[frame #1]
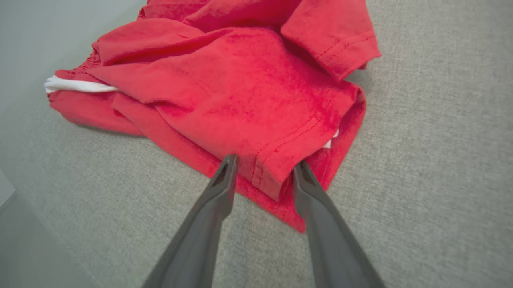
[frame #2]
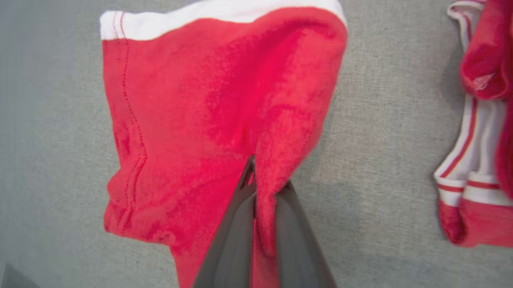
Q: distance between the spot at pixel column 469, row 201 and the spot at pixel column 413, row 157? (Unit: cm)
3.8

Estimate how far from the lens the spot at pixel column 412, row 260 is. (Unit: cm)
12.7

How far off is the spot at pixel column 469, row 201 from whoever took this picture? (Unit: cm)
11.2

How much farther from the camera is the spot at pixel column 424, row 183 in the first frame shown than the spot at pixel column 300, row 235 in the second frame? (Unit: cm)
4.1

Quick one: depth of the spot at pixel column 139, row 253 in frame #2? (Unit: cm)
17.6

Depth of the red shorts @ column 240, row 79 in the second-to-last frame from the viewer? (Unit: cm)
13.8

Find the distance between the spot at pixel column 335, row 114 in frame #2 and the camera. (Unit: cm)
15.4

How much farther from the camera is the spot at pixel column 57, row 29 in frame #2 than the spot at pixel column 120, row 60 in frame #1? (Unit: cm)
6.9

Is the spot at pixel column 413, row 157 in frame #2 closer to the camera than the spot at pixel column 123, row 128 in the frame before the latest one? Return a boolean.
True

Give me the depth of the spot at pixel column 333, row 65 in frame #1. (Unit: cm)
11.7

